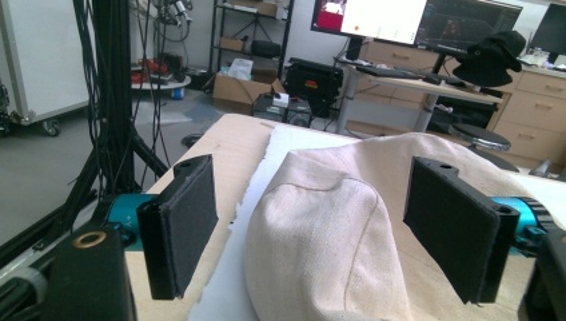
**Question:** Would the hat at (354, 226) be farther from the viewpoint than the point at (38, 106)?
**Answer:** No.

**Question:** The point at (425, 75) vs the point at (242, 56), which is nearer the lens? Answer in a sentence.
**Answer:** The nearer one is the point at (425, 75).

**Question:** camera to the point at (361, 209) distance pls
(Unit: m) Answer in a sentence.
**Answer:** The depth is 0.15 metres.

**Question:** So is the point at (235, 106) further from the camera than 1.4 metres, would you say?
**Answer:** Yes.

